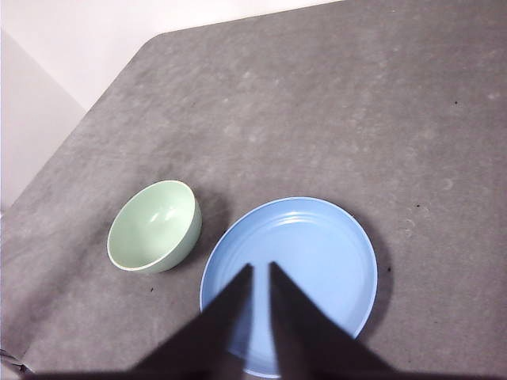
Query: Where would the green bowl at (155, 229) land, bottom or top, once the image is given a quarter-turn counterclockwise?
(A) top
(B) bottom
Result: B
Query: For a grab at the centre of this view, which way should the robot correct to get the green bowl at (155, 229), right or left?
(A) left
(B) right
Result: A
